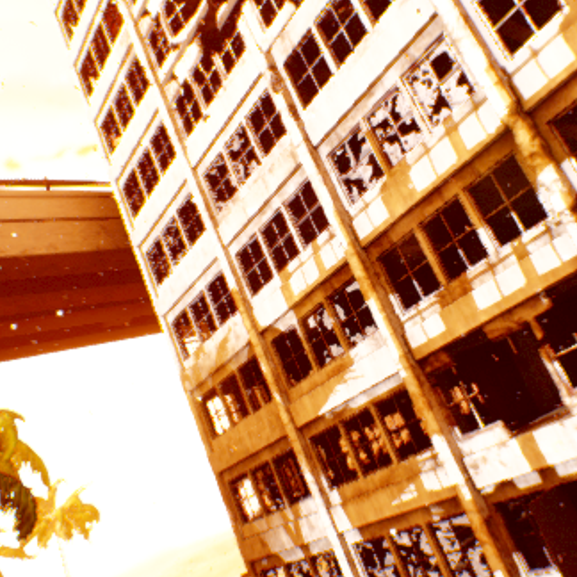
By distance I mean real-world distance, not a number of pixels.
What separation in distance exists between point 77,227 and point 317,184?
14493 millimetres

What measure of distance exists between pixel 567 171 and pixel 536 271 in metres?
1.90

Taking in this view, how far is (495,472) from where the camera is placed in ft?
37.8

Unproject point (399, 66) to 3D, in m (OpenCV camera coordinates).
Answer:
(2.51, -4.93, 12.38)

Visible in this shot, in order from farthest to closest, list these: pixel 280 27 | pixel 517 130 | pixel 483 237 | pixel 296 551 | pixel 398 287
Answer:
pixel 296 551
pixel 280 27
pixel 398 287
pixel 483 237
pixel 517 130

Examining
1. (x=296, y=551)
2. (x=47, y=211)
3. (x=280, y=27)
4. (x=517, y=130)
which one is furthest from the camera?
(x=47, y=211)

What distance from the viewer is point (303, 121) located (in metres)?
15.0

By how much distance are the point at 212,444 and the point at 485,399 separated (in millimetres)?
9422

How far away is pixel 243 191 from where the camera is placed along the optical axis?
17316 millimetres

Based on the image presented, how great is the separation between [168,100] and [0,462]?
17.0 meters

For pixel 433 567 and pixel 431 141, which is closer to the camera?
pixel 431 141

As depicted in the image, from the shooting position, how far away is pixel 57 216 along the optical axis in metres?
24.8

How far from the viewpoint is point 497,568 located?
1156cm

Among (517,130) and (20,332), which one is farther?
(20,332)

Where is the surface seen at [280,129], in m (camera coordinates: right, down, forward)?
(-0.19, -5.40, 19.28)

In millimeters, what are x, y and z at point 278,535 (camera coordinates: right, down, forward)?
(-214, 7537, 17704)

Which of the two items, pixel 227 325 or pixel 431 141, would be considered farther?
pixel 227 325

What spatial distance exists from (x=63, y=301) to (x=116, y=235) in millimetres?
5076

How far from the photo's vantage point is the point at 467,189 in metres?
11.5

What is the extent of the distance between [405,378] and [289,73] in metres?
8.58

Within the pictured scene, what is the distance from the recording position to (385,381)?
1377 centimetres

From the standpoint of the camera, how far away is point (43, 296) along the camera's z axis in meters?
27.5

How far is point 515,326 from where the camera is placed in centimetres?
1099
